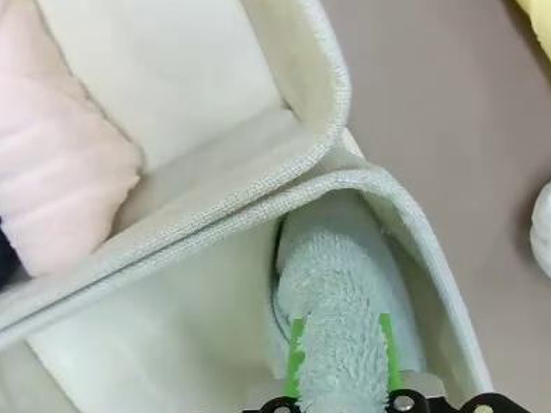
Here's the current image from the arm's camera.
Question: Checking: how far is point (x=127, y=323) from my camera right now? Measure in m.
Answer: Approximately 0.322 meters.

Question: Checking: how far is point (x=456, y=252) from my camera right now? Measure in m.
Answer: Approximately 0.366 meters.

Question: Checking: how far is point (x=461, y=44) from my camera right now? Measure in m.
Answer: Approximately 0.326 meters.

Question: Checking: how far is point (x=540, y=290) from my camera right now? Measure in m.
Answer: Approximately 0.395 meters.

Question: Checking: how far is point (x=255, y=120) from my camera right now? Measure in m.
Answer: Approximately 0.291 meters.

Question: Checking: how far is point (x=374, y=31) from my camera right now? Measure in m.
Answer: Approximately 0.312 meters.

